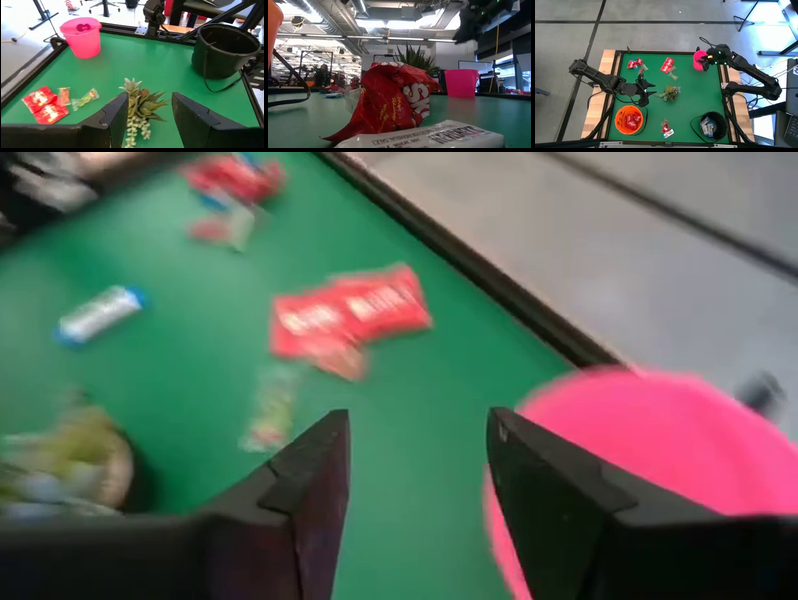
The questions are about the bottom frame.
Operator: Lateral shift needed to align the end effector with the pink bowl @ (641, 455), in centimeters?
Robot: 13.7 cm right
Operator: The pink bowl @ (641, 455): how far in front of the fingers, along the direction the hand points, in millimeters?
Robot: Around 107 mm
